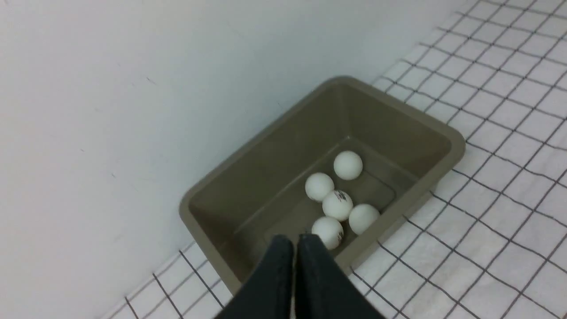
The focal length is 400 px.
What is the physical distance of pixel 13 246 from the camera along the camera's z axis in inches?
17.26

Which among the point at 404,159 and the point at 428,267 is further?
the point at 404,159

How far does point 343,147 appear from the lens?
0.608 meters

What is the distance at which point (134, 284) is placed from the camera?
0.568m

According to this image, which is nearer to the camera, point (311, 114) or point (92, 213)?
point (92, 213)

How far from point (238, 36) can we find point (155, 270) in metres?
0.347

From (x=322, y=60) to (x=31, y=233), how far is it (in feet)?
1.408

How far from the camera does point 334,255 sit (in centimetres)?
49.9

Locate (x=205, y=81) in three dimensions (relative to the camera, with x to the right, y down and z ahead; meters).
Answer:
(-0.097, -0.101, 0.486)

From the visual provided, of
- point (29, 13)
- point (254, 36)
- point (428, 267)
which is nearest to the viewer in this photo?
point (29, 13)

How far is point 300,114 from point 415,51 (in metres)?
0.275

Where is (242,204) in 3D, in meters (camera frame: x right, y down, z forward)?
(-0.061, 0.056, 0.561)

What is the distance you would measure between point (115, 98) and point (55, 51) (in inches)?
2.95

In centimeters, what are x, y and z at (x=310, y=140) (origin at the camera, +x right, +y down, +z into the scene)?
(3.6, -3.5, 58.3)

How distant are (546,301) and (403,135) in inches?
9.27

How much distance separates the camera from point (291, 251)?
0.102 m

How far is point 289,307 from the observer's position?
8.8 centimetres

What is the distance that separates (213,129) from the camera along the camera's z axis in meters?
0.528

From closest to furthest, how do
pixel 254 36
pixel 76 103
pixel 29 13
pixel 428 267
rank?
1. pixel 29 13
2. pixel 76 103
3. pixel 428 267
4. pixel 254 36

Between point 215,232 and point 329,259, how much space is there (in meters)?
0.452

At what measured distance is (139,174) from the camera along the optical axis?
493 mm

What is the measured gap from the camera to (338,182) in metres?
0.569

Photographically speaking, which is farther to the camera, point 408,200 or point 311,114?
point 311,114
